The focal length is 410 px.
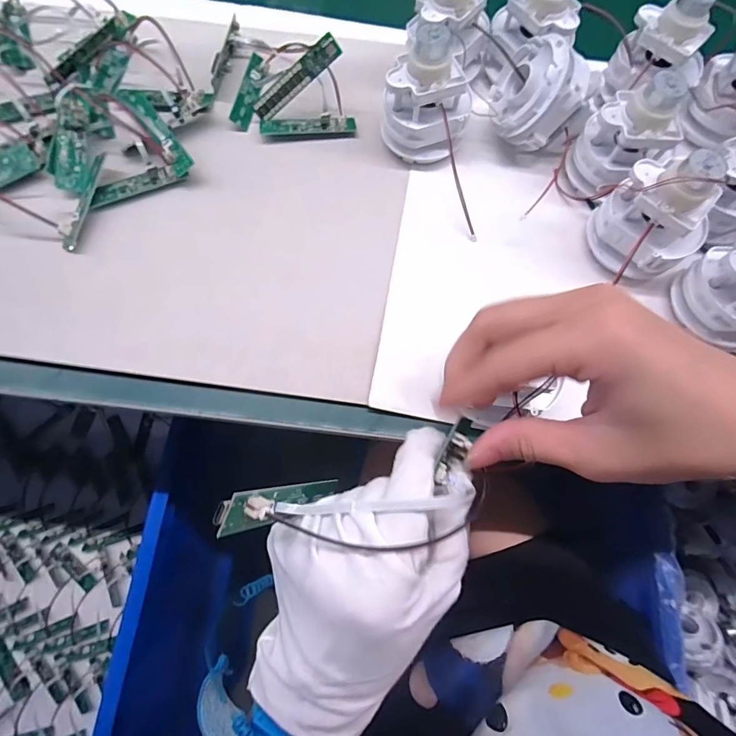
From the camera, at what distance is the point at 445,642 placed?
34.1 cm

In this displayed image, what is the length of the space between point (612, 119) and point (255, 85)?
0.297m

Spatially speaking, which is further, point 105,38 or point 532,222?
point 105,38

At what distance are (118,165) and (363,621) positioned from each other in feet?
1.283

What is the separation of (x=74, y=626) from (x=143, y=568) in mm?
270

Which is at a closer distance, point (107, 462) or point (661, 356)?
point (661, 356)

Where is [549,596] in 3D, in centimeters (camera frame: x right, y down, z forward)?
(16.4, 20.6, 37.3)

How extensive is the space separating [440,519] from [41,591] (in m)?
0.669

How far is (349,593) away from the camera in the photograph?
146mm

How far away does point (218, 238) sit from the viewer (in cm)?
33.3

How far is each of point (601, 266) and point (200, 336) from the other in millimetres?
308

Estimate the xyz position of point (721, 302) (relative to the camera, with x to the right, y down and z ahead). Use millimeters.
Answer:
(241, -45, 281)

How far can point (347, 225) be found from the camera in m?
0.343

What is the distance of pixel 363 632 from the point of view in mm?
144

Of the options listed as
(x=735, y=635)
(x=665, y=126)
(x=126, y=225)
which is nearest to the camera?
(x=665, y=126)

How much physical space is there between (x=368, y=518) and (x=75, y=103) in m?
0.402

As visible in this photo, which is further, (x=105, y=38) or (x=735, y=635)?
(x=735, y=635)

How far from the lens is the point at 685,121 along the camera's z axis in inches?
13.93

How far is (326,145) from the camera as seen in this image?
0.366 m

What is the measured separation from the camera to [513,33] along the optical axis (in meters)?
0.357

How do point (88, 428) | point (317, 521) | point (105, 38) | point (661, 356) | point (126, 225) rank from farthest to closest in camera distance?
point (88, 428) → point (105, 38) → point (126, 225) → point (317, 521) → point (661, 356)

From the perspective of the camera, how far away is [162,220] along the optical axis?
33.1cm

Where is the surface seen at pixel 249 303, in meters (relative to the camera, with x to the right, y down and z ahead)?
(-0.090, -0.048, 0.313)
